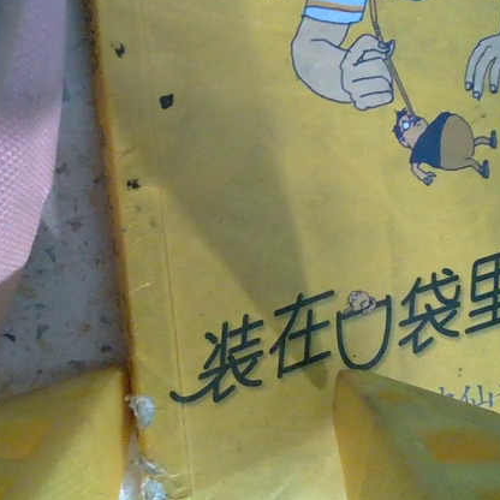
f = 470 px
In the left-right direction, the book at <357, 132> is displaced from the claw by 2.5 cm right.
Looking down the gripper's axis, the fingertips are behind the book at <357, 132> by 2.5 cm.
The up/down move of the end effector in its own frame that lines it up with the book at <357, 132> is 4.6 cm up.
